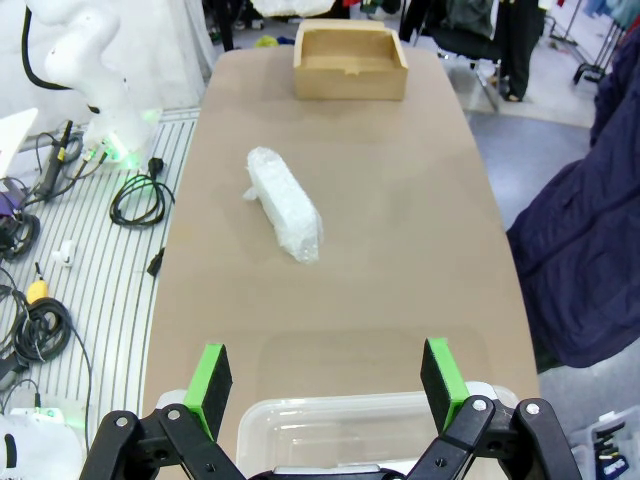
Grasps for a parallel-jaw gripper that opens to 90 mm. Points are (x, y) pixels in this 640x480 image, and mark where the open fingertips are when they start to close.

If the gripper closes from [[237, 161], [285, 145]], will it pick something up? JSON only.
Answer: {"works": false, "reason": "slips"}

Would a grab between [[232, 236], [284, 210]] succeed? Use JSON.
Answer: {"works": false, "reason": "finger_hits_object"}

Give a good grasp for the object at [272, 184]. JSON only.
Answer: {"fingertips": [[254, 204], [304, 186]]}

